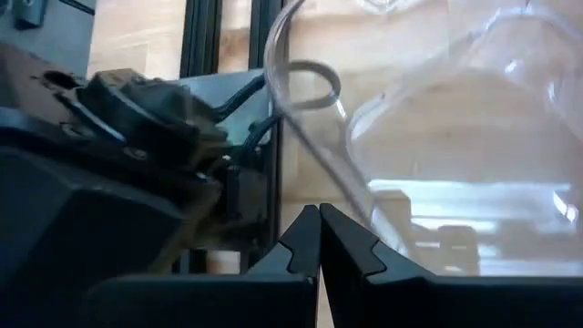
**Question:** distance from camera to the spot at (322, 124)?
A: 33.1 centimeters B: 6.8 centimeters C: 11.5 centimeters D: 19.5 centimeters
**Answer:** D

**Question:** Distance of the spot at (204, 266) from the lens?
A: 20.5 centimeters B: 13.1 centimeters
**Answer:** A

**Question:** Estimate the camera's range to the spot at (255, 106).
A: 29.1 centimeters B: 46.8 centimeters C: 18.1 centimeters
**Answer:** C

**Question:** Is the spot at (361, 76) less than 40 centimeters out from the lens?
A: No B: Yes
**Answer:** B

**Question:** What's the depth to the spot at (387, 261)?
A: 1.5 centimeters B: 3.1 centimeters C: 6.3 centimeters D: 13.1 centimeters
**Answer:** C

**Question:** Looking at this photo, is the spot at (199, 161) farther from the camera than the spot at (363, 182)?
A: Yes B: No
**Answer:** B

